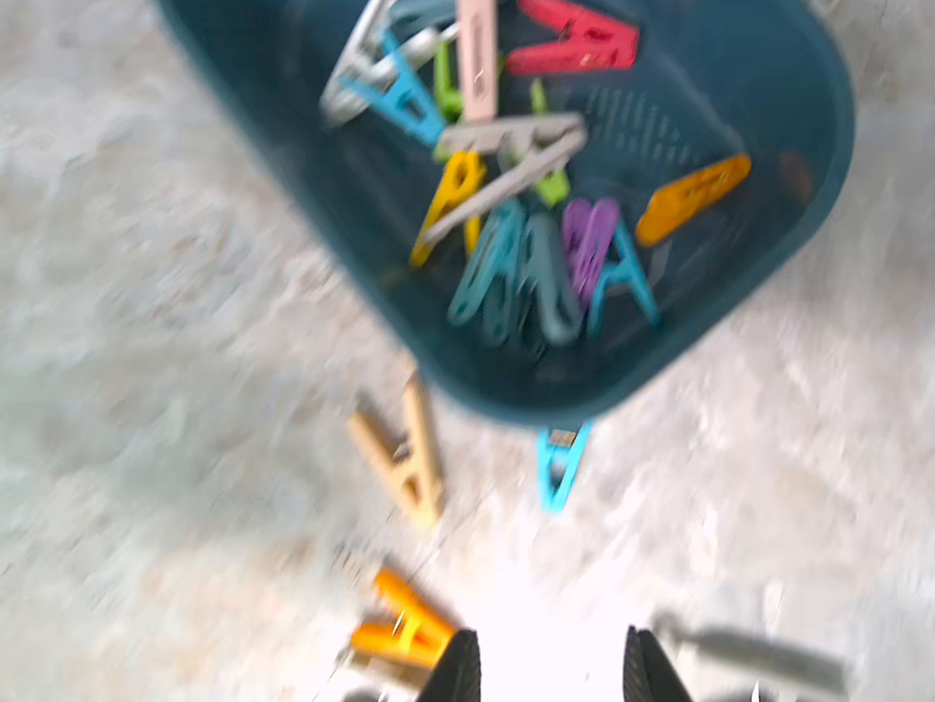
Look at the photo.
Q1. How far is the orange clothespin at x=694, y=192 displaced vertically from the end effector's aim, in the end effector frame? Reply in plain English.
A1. From the hand camera's perspective, the orange clothespin at x=694, y=192 is offset from the gripper centerline by 5.1cm up.

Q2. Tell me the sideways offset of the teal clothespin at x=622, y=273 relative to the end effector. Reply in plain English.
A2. Compared with the fingertips, the teal clothespin at x=622, y=273 sits off to the side by 3.5cm right.

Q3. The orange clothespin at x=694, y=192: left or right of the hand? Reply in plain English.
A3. Relative to the end effector, the orange clothespin at x=694, y=192 falls on the right.

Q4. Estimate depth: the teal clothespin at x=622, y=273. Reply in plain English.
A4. The teal clothespin at x=622, y=273 appears at a camera distance of 21.8cm.

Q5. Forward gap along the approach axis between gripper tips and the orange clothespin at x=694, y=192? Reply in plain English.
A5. Counting only the direction the gripper points, the orange clothespin at x=694, y=192 is ahead of the jaw tips by 15.6cm.

